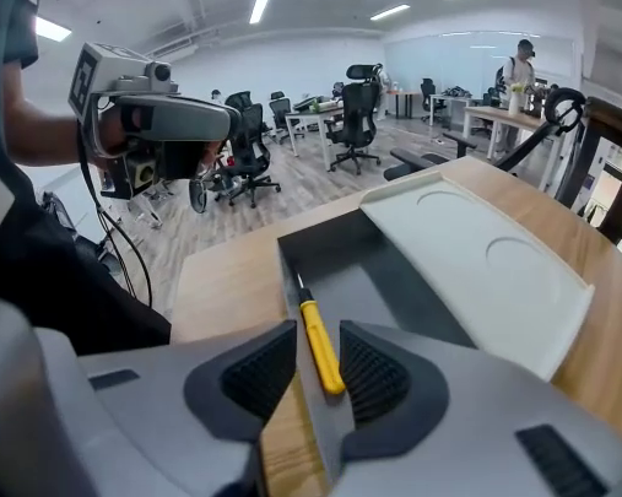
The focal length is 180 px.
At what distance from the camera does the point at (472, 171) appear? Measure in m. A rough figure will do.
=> 0.36 meters
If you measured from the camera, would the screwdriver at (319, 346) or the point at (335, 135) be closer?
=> the screwdriver at (319, 346)
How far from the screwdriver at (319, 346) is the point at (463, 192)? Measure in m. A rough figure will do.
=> 0.25 meters
